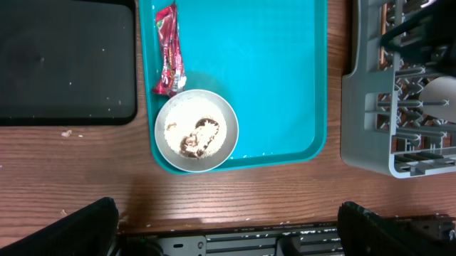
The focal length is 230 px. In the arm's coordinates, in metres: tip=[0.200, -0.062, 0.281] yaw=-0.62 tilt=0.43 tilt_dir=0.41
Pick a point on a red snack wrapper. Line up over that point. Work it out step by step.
Red snack wrapper: at (169, 85)
Spot straight below the gripper: (187, 135)
Gap right in the picture ~ -0.025 m
Gap up in the picture ~ 0.073 m
Picture right, in the arm's axes = (cos(yaw), sin(yaw)) = (cos(-0.62), sin(-0.62)) = (0.814, -0.581)
Picture up, in the arm's axes = (-sin(yaw), cos(yaw)) = (0.581, 0.814)
Move = gap right * picture right + gap up * picture up = -0.025 * (0.814, -0.581) + 0.073 * (0.581, 0.814) = (0.022, 0.074) m
Goal = tip + move = (0.200, -0.062) + (0.022, 0.074) = (0.222, 0.012) m
Length of the move = sqrt(0.022**2 + 0.074**2) = 0.077 m
Lined up already (within 0.02 m)? 0.077 >= 0.02, so no
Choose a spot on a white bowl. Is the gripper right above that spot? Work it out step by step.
White bowl: at (189, 164)
Spot straight below the gripper: (187, 135)
Gap right in the picture ~ 0.001 m
Gap up in the picture ~ -0.043 m
Picture right, in the arm's axes = (cos(yaw), sin(yaw)) = (cos(-0.62), sin(-0.62)) = (0.814, -0.581)
Picture up, in the arm's axes = (-sin(yaw), cos(yaw)) = (0.581, 0.814)
Move = gap right * picture right + gap up * picture up = 0.001 * (0.814, -0.581) + (-0.043) * (0.581, 0.814) = (-0.024, -0.036) m
Goal = tip + move = (0.200, -0.062) + (-0.024, -0.036) = (0.176, -0.098) m
Length of the move = sqrt((-0.024)**2 + (-0.036)**2) = 0.043 m
Lined up (within 0.02 m)? 0.043 >= 0.02, so no
